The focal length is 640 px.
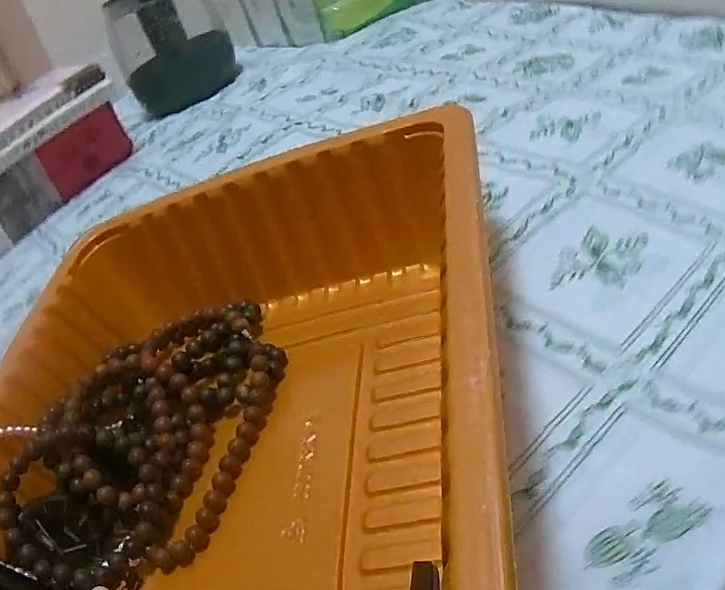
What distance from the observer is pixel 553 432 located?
20.8cm

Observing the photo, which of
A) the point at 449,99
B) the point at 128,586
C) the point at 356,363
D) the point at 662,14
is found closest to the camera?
the point at 128,586

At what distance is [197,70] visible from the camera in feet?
2.17

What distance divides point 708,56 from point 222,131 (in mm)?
386

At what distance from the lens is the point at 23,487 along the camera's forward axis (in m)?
0.21

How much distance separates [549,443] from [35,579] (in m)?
0.17

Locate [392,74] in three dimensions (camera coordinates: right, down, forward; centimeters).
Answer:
(2.1, -18.5, 52.2)

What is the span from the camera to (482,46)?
0.53 meters

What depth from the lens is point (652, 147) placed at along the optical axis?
1.067ft

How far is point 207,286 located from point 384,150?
0.331ft

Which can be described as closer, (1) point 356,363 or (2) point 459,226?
(2) point 459,226

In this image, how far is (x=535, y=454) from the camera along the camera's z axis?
20.4cm

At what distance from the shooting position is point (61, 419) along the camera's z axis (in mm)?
227

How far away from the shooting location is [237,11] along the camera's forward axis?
0.79 metres

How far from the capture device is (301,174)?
27.0 cm

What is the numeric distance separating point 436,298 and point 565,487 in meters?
0.09

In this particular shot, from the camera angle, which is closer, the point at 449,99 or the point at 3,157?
the point at 449,99

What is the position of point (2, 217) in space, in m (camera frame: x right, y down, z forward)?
(-0.346, -0.089, 0.557)

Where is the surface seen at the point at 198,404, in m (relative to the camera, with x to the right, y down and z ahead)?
(-0.063, 0.040, 0.241)

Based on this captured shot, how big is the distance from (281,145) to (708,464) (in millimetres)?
382

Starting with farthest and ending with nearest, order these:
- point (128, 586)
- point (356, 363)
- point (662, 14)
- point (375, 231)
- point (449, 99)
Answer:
point (662, 14) → point (449, 99) → point (375, 231) → point (356, 363) → point (128, 586)

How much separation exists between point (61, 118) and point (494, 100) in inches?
15.70

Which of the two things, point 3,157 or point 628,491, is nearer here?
point 628,491
